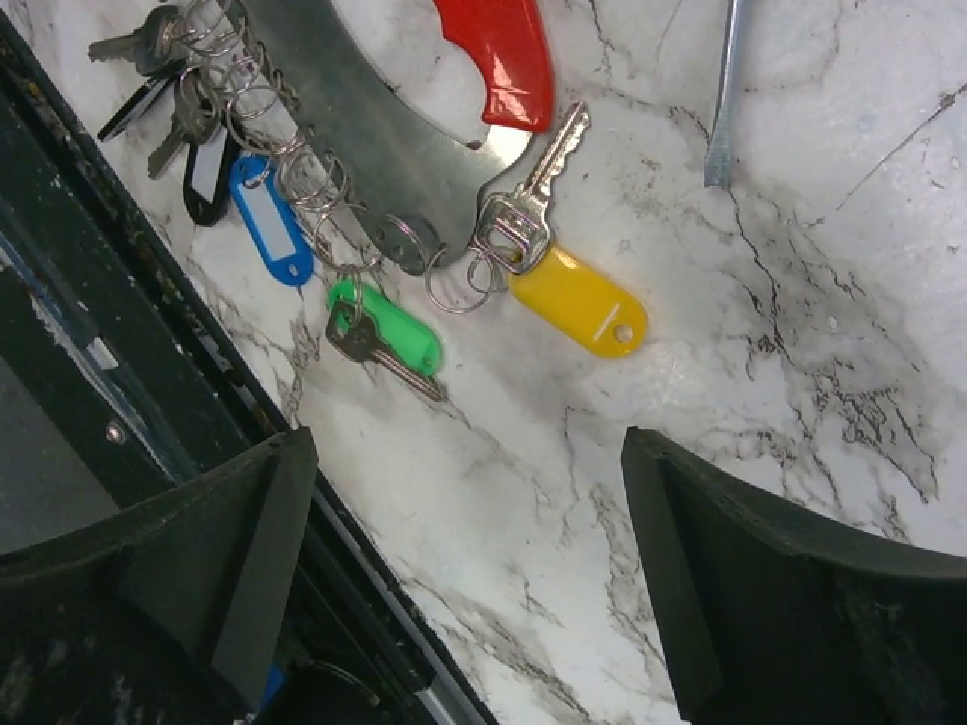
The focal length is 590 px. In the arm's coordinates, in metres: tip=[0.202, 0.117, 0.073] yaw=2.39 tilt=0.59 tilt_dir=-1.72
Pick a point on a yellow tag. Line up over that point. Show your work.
Yellow tag: at (571, 295)
Where the gripper would land: (537, 357)
Offset right in the picture ≈ 0.011 m
Offset up in the picture ≈ 0.024 m
Picture right, in the arm's axes = (cos(yaw), sin(yaw)) = (cos(2.39), sin(2.39)) = (-0.731, 0.683)
Picture up, in the arm's axes = (-sin(yaw), cos(yaw)) = (-0.683, -0.731)
Move = offset right × picture right + offset up × picture up = 0.011 × (-0.731, 0.683) + 0.024 × (-0.683, -0.731) = (-0.024, -0.010) m
Goal = tip + move = (0.202, 0.117) + (-0.024, -0.010) = (0.178, 0.107) m
Length of the move = √((-0.024)² + (-0.010)²) = 0.026 m
Lined up already (within 0.02 m)? 0.026 ≥ 0.02, so no
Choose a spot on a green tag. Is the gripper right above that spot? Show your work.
Green tag: at (414, 343)
Where the gripper would land: (537, 357)
Offset right in the picture ≈ -0.047 m
Offset up in the picture ≈ 0.000 m
Picture right, in the arm's axes = (cos(yaw), sin(yaw)) = (cos(2.39), sin(2.39)) = (-0.731, 0.683)
Picture up, in the arm's axes = (-sin(yaw), cos(yaw)) = (-0.683, -0.731)
Move = offset right × picture right + offset up × picture up = -0.047 × (-0.731, 0.683) + 0.000 × (-0.683, -0.731) = (0.034, -0.032) m
Goal = tip + move = (0.202, 0.117) + (0.034, -0.032) = (0.236, 0.085) m
Length of the move = √(0.034² + (-0.032)²) = 0.047 m
Lined up (within 0.02 m)? 0.047 ≥ 0.02, so no
